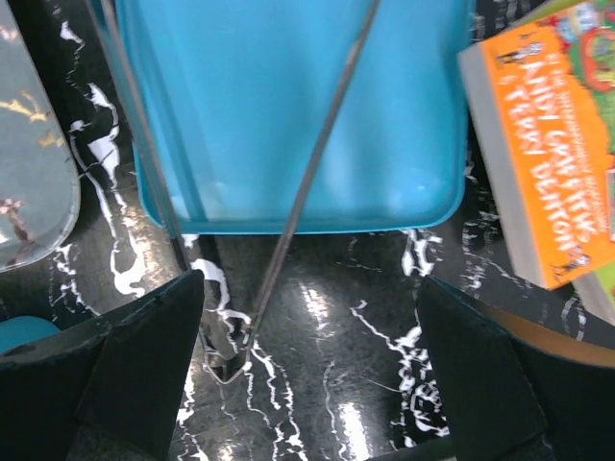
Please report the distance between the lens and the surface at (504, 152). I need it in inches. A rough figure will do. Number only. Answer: 7
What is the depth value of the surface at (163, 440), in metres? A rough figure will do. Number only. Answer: 0.11
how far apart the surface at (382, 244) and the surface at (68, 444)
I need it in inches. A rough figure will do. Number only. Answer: 8
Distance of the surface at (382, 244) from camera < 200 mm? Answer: nope
